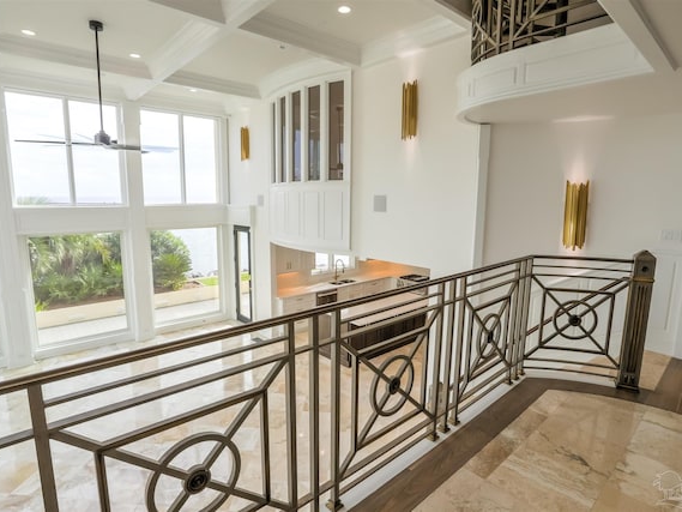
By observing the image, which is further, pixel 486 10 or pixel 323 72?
pixel 323 72

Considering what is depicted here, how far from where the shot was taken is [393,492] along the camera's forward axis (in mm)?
2125

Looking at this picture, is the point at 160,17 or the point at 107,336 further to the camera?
the point at 107,336

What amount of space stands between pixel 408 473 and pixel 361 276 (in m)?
7.72

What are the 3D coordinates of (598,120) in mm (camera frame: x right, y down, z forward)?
(2833, -1491, 4448)

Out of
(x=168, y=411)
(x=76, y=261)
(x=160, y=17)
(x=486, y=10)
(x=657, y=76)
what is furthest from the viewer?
(x=76, y=261)

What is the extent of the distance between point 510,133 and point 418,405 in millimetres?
3616

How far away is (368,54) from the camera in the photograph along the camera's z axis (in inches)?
218

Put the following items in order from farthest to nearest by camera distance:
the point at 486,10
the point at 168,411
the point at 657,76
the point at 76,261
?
the point at 76,261
the point at 168,411
the point at 486,10
the point at 657,76

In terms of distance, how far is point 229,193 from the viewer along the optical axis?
9456 mm

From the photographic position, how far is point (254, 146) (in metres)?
8.25

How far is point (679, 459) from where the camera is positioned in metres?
2.39

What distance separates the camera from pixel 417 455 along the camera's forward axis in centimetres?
238

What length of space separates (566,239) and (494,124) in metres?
1.57

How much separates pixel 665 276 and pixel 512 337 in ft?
7.24

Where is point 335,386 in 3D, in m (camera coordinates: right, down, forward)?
(-0.03, 0.64, 1.98)

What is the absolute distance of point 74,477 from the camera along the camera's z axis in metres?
4.34

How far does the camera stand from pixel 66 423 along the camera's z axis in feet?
4.08

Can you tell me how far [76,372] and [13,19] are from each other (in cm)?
549

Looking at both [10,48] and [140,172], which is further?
[140,172]

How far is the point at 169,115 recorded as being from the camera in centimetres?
848

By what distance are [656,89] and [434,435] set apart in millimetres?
3124

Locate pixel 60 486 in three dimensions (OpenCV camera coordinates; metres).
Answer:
(-2.95, 2.42, 4.19)
